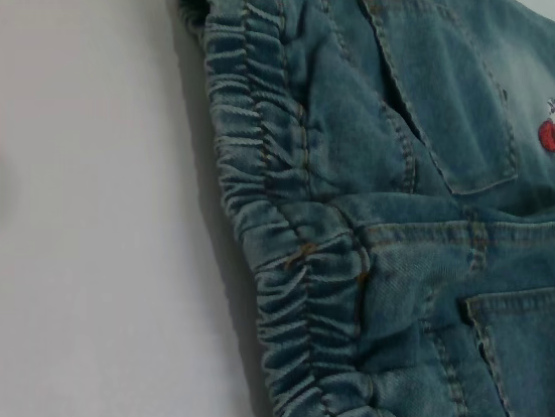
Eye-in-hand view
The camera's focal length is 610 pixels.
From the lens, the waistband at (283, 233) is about two hundred fifteen millimetres away.
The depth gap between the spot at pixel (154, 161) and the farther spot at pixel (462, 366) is fifty-five millimetres.
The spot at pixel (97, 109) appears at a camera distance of two hundred five millimetres.
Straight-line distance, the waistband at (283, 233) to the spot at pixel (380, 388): sixty-eight millimetres.
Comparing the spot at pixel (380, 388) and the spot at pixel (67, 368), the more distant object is the spot at pixel (380, 388).
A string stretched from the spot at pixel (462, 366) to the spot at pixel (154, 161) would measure one hundred fifty-nine millimetres.
